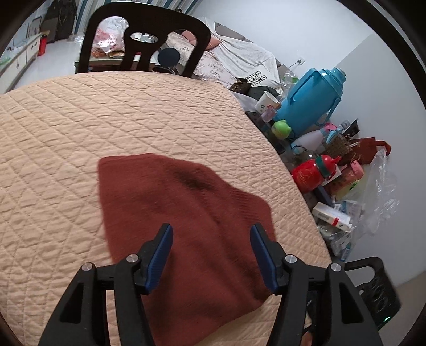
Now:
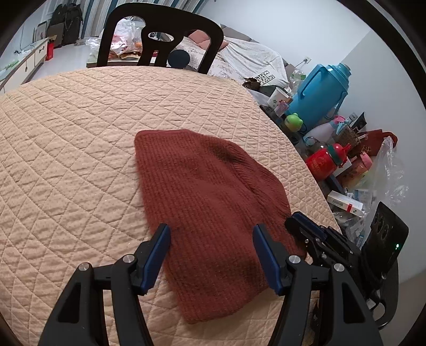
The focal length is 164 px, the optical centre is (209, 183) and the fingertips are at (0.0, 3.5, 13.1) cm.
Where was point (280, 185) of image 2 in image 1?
[259, 205]
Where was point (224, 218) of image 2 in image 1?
[183, 259]
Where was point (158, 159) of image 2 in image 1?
[117, 193]
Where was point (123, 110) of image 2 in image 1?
[93, 127]
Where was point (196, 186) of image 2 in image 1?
[154, 223]
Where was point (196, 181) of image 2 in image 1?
[155, 217]
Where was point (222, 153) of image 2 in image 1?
[189, 180]
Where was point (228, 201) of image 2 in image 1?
[188, 237]
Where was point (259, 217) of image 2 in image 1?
[225, 253]
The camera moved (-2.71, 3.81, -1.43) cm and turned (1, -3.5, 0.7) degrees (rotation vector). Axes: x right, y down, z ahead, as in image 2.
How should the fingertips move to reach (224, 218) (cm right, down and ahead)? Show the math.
In image 1: (183, 259)
Lens distortion: too large to triangulate
Estimated depth ≈ 14.4 cm
Right of the camera = (x - centre x) · depth / focal length = (224 - 209) · 14.4 / 164 = 1.3 cm
Down from the camera = (y - centre y) · depth / focal length = (218 - 183) · 14.4 / 164 = 3.1 cm
From the fingertips = (right, down, depth) - fingertips = (1.3, 3.1, 14.4) - (0.0, 3.5, 13.1) = (1.3, -0.4, 1.3) cm
Between the fingers? maybe
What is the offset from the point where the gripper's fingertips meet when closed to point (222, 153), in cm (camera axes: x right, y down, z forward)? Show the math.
In image 1: (189, 180)
Lens distortion: small
Corrected for the turn = (189, 180) rotated by (-1, 3.5, -0.7) degrees = (199, 183)
Parallax in y = 183 - 153 = 30 px
Pixels from centre = 183 - 183 = 0 px
Depth = (focal length · move down - pixels from centre · move ahead) / parallax = (164 · 3.81 - 0 · (-1.43)) / 30 = (624.84 - 0) / 30 = 624.84 / 30 = 20.8 cm
Right of the camera = (x - centre x) · depth / focal length = (222 - 209) · 20.8 / 164 = 1.6 cm
Down from the camera = (y - centre y) · depth / focal length = (153 - 183) · 20.8 / 164 = -3.8 cm
From the fingertips = (right, down, depth) - fingertips = (1.6, -3.8, 20.8) - (0.0, 3.5, 13.1) = (1.6, -7.3, 7.7) cm
Between the fingers? no
